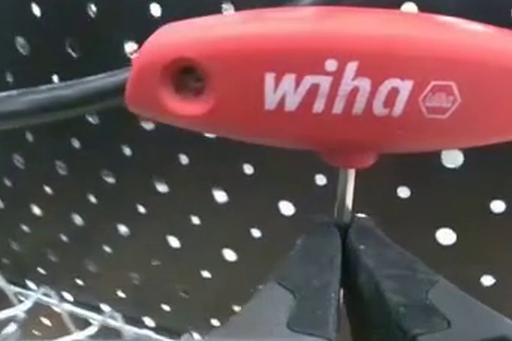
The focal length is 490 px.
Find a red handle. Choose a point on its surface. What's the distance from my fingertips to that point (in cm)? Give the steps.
Where the fingertips would meet: pixel (345, 236), depth ≈ 10.9 cm
Red handle: pixel (354, 84), depth ≈ 8.1 cm
Forward = object depth - fingertip depth = 8.1 - 10.9 = -2.8 cm
Right of the fingertips ≈ -0.1 cm
Down from the fingertips ≈ -3.0 cm
Straight-line distance = √(forward² + right² + down²) = √((-2.8)² + (-0.1)² + (-3.0)²) = 4.1 cm
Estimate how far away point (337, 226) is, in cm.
9.9
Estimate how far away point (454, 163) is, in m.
0.160
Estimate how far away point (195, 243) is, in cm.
22.5
